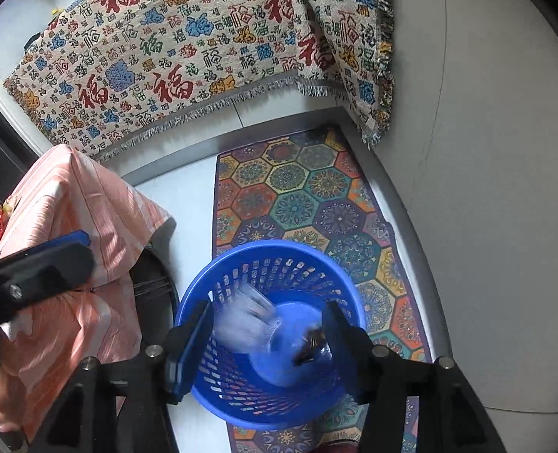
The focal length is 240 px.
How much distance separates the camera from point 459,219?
10.80 inches

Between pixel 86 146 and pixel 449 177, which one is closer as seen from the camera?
pixel 449 177

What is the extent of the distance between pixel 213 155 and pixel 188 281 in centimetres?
50.0

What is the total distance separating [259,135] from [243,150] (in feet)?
0.27

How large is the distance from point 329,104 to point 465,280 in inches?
26.17

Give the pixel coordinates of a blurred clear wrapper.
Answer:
(244, 322)

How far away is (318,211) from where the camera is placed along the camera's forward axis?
0.63 m

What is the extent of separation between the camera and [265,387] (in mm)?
369

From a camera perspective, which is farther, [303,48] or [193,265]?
[193,265]

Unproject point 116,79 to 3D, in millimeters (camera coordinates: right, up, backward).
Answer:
(-461, 443, -466)

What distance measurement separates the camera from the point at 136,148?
724mm

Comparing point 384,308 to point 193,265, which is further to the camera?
point 193,265

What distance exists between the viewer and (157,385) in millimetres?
56

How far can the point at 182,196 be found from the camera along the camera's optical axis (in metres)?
0.79

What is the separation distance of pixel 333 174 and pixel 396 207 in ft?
0.70

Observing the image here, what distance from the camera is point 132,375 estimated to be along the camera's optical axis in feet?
0.19

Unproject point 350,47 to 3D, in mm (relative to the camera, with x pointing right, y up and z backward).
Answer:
(138, 338, -335)

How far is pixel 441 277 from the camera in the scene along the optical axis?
13.65 inches
